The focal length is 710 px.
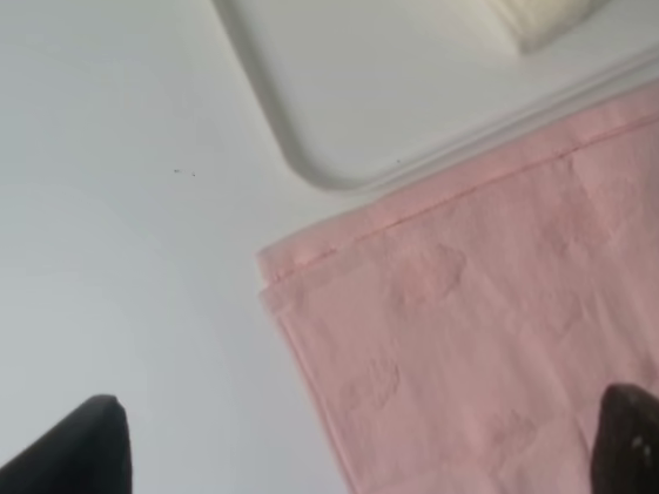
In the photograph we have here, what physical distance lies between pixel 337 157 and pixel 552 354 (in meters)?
0.146

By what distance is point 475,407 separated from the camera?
0.361m

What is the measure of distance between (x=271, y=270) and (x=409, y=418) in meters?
0.103

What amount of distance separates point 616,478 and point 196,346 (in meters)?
0.295

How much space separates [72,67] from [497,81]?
222 millimetres

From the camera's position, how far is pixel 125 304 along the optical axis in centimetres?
37.7

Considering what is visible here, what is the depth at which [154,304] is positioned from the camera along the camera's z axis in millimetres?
376

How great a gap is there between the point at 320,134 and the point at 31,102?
0.155m

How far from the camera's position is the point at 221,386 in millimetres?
373

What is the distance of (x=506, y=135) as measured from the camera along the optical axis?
362mm

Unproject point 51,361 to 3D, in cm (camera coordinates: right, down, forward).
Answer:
(-14.7, 6.1, 38.1)

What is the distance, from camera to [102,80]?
1.240 feet

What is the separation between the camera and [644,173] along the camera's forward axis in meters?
0.354

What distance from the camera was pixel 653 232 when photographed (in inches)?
13.94

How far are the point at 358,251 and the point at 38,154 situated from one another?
0.178 metres

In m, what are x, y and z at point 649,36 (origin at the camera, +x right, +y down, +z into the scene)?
(0.158, -0.104, 0.356)

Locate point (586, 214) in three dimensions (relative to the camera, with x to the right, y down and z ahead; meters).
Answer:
(0.127, -0.016, 0.356)

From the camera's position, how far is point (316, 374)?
36.9cm
